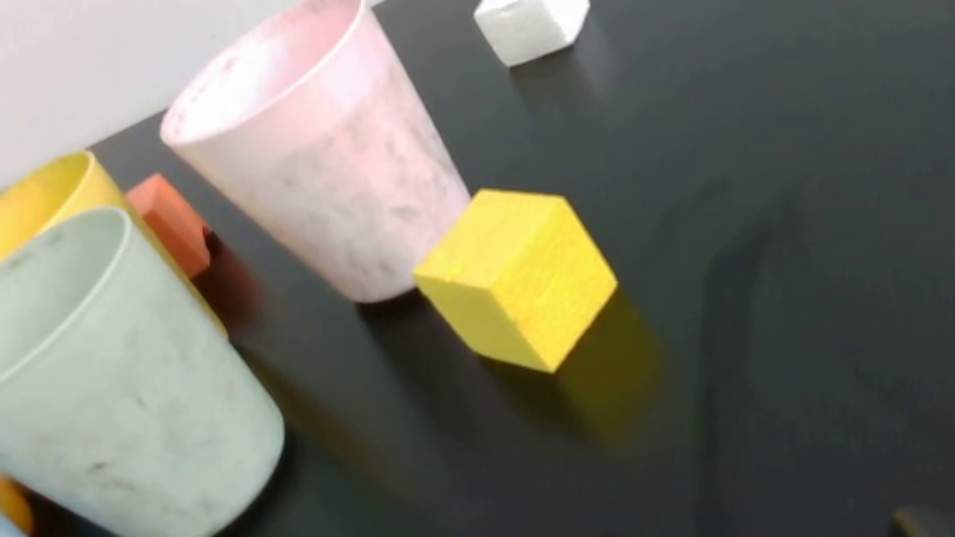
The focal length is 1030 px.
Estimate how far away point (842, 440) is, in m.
0.231
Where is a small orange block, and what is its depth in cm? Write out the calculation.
Location: (169, 218)
Opposite edges: (142, 181), (209, 265)
Size in the image = √((209 - 142)² + (265 - 181)²) = 107 px
Actual size ≈ 5.0 cm
Distance from the camera = focal length · actual size / size in the image = 1030 · 5.0 / 107 = 48.1 cm
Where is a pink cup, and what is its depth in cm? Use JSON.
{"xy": [328, 146], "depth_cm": 31.8}
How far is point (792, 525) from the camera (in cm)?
22.2
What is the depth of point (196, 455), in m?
0.297
